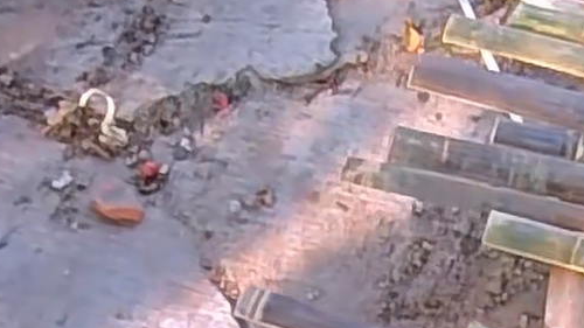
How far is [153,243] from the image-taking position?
2.694 feet

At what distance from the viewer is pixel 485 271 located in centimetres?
75.7

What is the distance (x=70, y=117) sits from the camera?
924 millimetres

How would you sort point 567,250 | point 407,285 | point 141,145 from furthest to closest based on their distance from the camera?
point 141,145
point 407,285
point 567,250

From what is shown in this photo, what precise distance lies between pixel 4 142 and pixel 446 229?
0.440 meters

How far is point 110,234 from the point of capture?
2.723ft

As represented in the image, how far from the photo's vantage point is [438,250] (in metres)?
0.778

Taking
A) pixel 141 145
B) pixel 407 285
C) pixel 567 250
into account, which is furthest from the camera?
pixel 141 145

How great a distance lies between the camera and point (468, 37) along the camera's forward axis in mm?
783

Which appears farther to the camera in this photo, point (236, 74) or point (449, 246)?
point (236, 74)

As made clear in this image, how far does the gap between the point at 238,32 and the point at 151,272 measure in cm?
29.5

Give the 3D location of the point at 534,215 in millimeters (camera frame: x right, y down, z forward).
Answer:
(186, 40, 672)

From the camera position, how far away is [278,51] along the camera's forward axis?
937mm

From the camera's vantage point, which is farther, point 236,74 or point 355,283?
point 236,74

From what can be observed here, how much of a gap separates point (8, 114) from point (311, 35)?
0.316m

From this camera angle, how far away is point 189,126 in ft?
2.963

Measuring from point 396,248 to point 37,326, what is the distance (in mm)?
306

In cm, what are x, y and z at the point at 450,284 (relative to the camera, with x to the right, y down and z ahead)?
(13.5, 10.3, 75.7)

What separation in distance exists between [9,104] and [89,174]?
133mm

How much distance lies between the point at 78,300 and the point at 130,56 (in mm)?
295

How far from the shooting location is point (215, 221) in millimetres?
831

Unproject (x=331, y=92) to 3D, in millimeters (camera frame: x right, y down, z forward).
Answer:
(40, -72, 900)

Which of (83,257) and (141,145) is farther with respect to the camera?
(141,145)
